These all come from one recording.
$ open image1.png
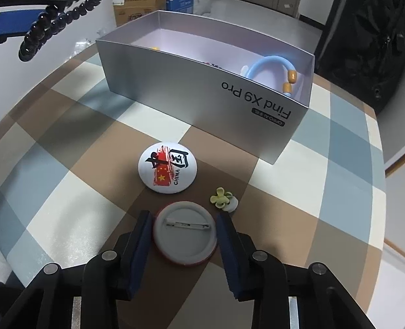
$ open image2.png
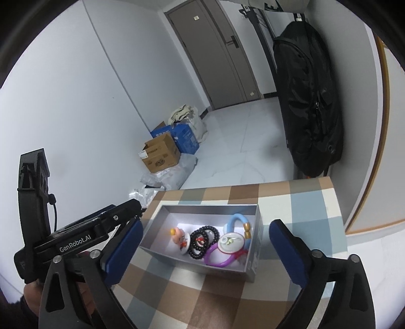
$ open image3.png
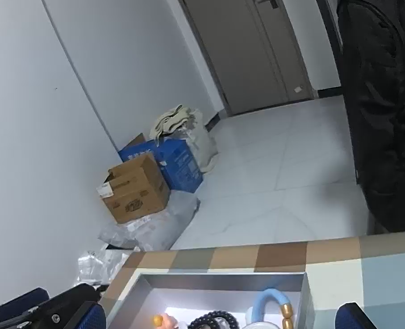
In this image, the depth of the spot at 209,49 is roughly 243 cm.
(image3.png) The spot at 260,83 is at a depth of 244 cm.
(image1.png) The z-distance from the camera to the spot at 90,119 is 17 cm.
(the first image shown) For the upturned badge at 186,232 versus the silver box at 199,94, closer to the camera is the upturned badge.
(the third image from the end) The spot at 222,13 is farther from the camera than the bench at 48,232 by 130 cm.
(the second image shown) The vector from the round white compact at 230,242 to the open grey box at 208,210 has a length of 6 cm.
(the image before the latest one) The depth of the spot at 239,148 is 127 cm.
